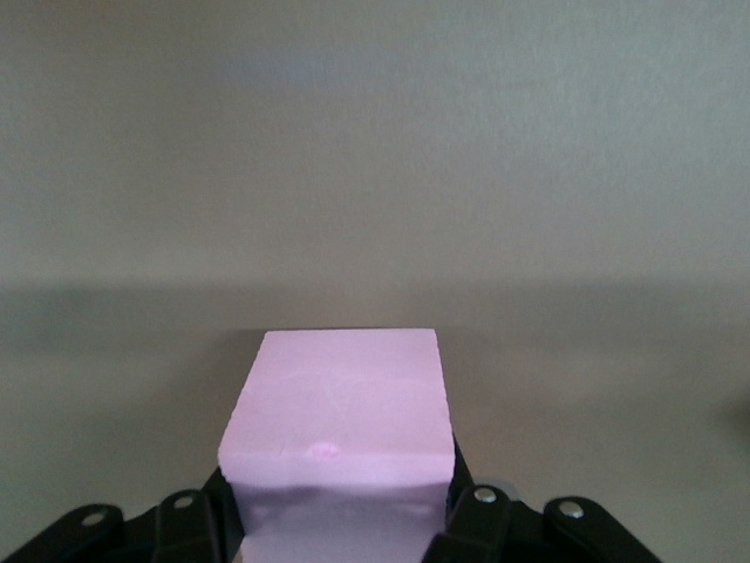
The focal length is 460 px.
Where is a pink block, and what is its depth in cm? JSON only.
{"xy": [336, 446], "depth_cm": 12.1}
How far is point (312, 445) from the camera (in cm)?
12.0
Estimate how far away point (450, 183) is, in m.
0.191
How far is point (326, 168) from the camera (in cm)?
18.8
